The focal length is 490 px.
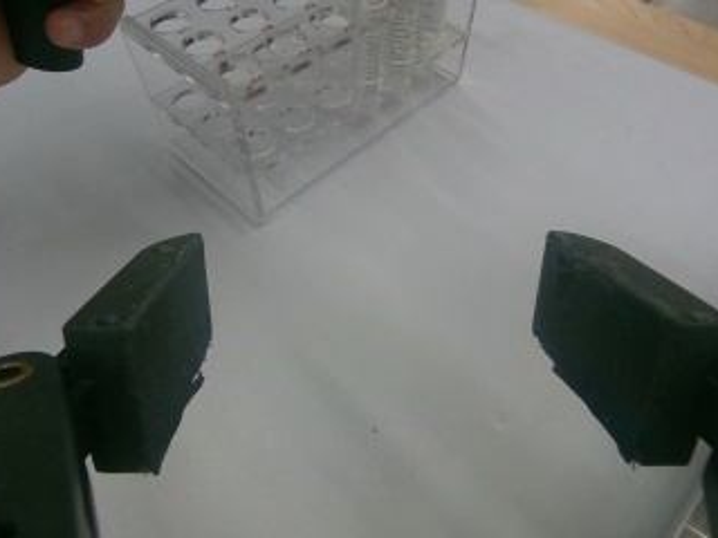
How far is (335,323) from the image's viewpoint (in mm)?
202

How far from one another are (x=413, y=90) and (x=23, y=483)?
0.270 metres

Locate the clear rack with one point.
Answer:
[301, 101]

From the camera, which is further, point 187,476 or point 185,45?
point 185,45

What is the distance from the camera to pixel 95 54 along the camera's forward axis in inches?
12.29

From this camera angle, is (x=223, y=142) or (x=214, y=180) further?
(x=214, y=180)

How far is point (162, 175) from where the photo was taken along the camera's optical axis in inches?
9.83

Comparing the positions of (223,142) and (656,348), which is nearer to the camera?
(656,348)

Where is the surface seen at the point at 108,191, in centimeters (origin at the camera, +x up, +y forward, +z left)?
(4.0, 24.3, 12.8)

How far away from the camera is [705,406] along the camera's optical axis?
76 mm

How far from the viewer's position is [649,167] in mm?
253

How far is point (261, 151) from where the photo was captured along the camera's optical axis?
0.208 meters

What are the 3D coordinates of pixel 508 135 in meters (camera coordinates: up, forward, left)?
(0.072, 0.267, -0.080)

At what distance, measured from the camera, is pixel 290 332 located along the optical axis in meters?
0.200

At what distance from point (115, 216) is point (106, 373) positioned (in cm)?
18.9

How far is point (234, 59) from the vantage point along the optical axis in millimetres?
189

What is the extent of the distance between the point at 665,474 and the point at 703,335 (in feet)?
0.414

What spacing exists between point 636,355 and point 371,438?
0.377ft
